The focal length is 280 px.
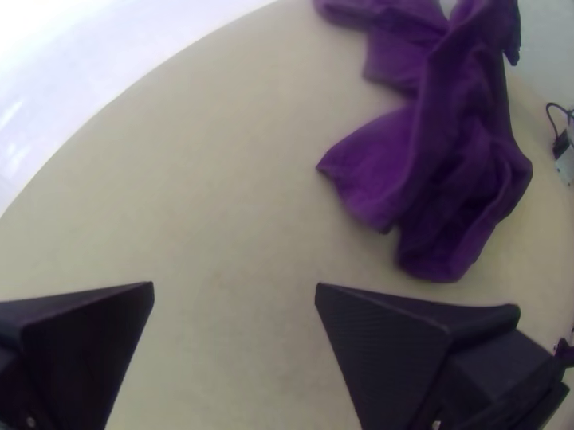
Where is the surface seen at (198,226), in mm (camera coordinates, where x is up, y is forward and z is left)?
(-11, 242, 81)

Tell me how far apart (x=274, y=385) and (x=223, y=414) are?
49 millimetres

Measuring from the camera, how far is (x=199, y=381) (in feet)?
0.607

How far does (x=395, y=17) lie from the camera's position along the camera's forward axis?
14.35 inches

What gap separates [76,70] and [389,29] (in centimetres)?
55.7

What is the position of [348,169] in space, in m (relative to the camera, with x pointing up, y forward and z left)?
(0.044, 0.261, -0.061)

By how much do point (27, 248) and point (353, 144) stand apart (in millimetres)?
399

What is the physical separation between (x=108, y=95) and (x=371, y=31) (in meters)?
0.507

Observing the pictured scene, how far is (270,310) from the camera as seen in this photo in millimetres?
214

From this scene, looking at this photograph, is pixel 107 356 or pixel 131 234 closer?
pixel 107 356

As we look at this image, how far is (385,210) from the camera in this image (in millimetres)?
231

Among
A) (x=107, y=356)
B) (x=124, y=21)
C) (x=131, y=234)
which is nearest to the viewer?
(x=107, y=356)

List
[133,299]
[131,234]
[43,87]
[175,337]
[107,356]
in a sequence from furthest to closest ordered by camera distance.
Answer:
[43,87] > [131,234] > [175,337] > [133,299] > [107,356]

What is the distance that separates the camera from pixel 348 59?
1.183 ft

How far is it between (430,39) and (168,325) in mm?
573

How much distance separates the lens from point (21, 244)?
0.223 meters

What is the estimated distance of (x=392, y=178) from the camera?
0.246 meters

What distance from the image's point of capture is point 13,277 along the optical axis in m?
0.203

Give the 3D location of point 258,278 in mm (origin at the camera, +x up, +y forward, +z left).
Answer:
(-53, 225, 23)

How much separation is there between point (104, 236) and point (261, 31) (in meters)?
0.403

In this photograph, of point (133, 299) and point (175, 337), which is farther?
point (175, 337)

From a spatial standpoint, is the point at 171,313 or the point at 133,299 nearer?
the point at 133,299

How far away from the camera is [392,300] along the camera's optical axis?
7.2 centimetres
